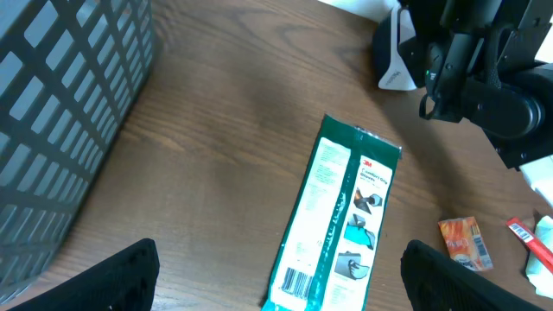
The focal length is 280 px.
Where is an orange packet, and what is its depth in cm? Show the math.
Location: (460, 229)
Edges: (448, 251), (481, 239)
Size in the image = sqrt((481 - 448)**2 + (251 - 239)**2) = 35 px
Real size ~ 4.9 cm
Distance from the camera = focal length * real size / size in the image = 280 * 4.9 / 35 = 39.2 cm
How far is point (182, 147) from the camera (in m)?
0.389
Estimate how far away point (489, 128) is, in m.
0.227
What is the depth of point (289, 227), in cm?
39.0
